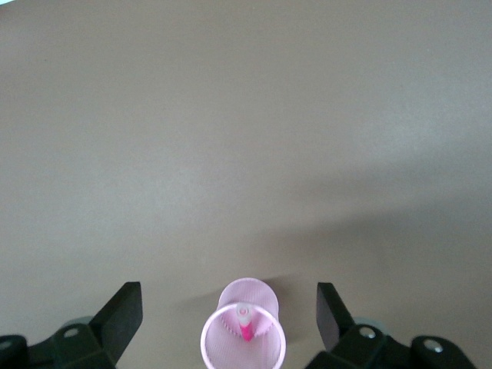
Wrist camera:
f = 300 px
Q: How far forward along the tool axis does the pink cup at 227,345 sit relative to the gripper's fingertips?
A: 199 millimeters
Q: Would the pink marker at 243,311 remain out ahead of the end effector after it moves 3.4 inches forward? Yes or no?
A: Yes
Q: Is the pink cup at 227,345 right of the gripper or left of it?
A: Left
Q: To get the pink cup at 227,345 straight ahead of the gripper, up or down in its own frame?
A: Down
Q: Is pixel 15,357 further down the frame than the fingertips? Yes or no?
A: Yes
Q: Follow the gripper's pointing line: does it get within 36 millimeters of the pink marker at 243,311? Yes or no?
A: No
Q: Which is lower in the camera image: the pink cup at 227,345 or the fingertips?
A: The pink cup at 227,345
